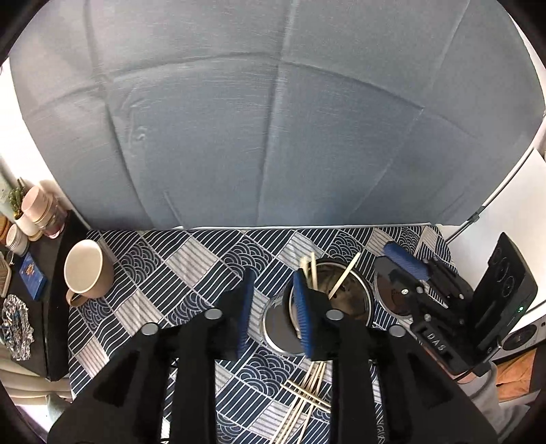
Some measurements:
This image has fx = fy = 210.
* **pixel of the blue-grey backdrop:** [273, 120]
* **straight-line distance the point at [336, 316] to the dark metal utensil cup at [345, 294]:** 15.3 centimetres.
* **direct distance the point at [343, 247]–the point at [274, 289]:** 17.1 centimetres.
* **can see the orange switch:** 0.
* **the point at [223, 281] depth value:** 34.2 centimetres.
